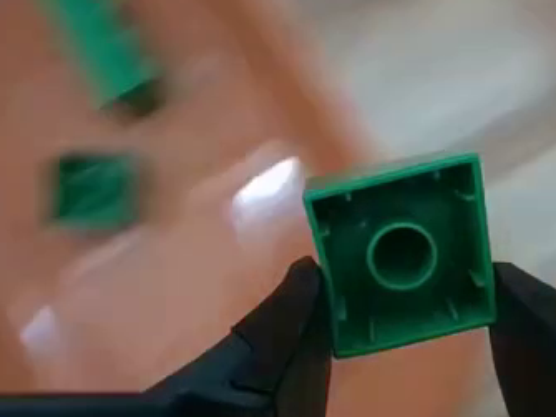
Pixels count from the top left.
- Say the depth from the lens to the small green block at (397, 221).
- 9.7cm
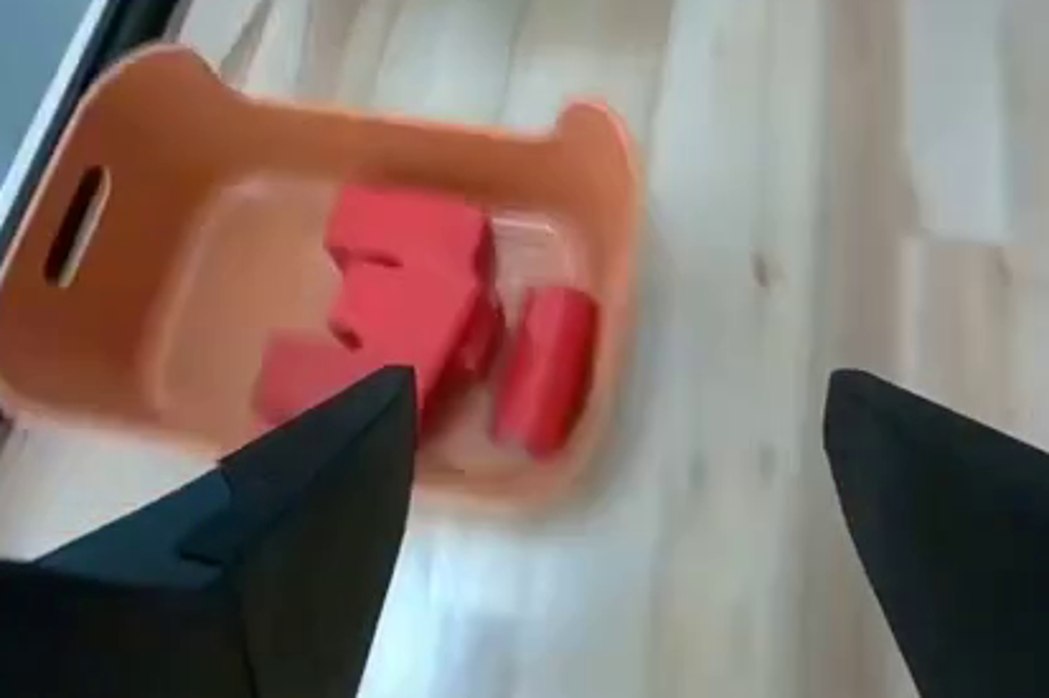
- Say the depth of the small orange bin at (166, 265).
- 34.4cm
